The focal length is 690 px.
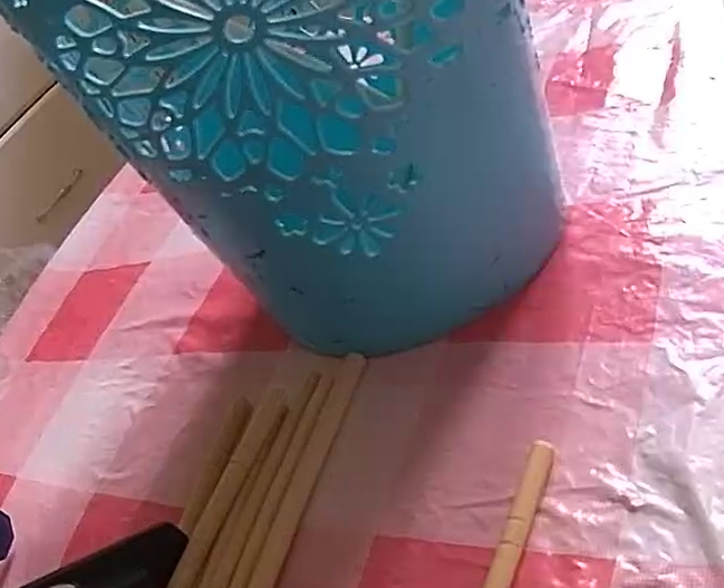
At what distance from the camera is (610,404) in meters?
0.14

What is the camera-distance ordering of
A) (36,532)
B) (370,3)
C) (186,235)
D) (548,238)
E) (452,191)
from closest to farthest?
(370,3) → (452,191) → (548,238) → (36,532) → (186,235)

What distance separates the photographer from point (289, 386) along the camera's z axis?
7.76 inches

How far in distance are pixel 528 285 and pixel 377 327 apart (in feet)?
0.14

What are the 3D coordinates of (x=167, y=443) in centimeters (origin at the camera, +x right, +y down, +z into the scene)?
(-6.1, 4.4, 20.5)

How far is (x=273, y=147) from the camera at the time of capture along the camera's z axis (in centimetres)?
14.3

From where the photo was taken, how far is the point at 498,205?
16.7 centimetres

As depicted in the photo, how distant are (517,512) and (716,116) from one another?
15.4 cm

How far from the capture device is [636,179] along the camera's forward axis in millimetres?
197

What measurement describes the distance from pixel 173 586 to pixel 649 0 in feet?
1.02

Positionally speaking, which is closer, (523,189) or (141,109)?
(141,109)

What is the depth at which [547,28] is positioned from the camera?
30.4 centimetres

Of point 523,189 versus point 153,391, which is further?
point 153,391

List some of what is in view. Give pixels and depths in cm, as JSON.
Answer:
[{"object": "single chopstick", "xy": [511, 532], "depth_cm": 13.0}, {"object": "blue basket", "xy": [291, 75], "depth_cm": 13.1}]

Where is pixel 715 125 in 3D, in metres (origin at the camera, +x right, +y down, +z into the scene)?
(0.112, -0.061, 0.201)

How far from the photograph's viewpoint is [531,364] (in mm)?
162

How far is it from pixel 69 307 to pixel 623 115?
253mm

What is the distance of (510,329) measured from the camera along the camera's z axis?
174 mm
